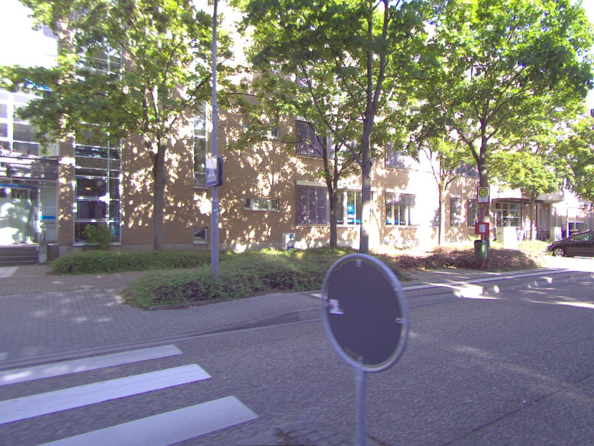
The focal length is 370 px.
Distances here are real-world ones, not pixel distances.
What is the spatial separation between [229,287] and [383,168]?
20.4m

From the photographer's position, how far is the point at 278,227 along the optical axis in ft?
69.0

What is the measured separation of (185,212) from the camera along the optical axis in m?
17.4

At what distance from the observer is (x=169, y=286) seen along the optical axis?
712 cm

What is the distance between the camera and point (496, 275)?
456 inches

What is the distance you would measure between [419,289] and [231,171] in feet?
42.9

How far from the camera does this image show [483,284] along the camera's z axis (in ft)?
33.1

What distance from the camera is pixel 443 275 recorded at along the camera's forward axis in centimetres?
1122

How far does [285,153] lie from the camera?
21.3 meters

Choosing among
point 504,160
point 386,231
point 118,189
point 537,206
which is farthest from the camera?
point 537,206

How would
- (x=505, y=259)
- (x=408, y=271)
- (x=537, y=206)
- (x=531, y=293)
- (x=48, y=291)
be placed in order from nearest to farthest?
1. (x=48, y=291)
2. (x=531, y=293)
3. (x=408, y=271)
4. (x=505, y=259)
5. (x=537, y=206)

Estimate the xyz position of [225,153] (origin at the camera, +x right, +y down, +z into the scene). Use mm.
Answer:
(-3805, -3507, 19126)

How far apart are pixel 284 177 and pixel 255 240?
397 centimetres

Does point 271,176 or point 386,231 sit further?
point 386,231

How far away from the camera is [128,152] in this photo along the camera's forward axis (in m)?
15.9

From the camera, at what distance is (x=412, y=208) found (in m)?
30.5

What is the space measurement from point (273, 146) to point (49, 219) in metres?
12.7

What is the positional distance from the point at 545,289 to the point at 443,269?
3234mm

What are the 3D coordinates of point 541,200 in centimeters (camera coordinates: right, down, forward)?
(2519, -220, 3922)

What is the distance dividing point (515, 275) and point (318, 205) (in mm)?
13316

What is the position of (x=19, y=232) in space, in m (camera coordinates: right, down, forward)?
(-13.59, 0.46, 17.22)

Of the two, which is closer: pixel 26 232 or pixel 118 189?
pixel 118 189

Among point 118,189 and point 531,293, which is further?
point 118,189
